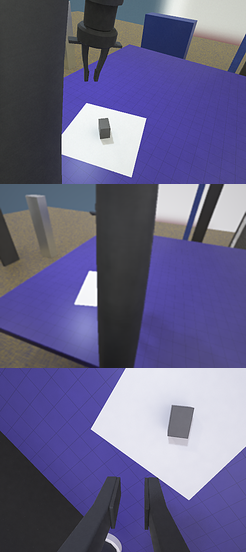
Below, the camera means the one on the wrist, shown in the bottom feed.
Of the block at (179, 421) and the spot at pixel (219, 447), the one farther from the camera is the spot at pixel (219, 447).
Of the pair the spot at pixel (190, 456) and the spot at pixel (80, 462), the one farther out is the spot at pixel (80, 462).
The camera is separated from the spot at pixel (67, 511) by 64 centimeters.
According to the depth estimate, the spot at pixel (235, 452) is 29 centimeters from the camera.
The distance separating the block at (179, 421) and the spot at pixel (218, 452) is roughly 11 centimeters.
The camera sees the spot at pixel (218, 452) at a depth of 30 centimeters.
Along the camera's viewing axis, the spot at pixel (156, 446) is 33 centimeters out.
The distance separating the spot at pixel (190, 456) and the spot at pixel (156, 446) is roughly 7 centimeters.
